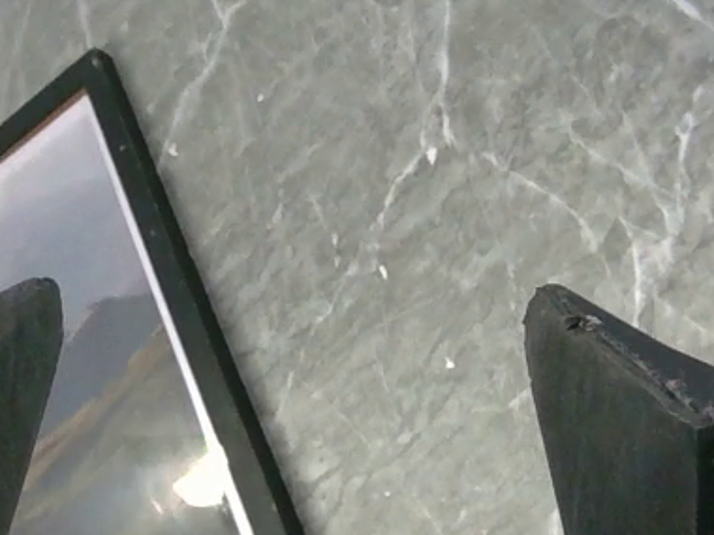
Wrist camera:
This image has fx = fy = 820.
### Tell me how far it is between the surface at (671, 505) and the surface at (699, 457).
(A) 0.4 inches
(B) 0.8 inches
(A)

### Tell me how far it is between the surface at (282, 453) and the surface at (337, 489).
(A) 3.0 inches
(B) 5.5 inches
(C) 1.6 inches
(C)

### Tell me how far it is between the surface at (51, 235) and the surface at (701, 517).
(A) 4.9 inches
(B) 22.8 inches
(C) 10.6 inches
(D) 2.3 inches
(B)

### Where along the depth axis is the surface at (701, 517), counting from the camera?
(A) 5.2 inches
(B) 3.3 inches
(B)

